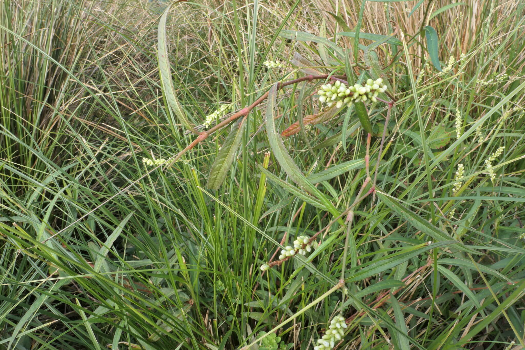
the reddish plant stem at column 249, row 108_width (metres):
0.003
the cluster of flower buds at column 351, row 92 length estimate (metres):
0.041
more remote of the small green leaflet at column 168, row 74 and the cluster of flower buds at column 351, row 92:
small green leaflet
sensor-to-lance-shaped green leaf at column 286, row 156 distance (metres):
0.348
